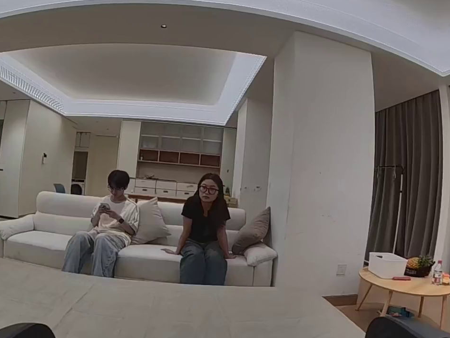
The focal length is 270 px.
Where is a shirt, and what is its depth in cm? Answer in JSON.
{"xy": [203, 231], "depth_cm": 225.7}
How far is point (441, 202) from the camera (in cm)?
232.8
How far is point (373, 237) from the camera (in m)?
3.616
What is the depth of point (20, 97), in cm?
417.4
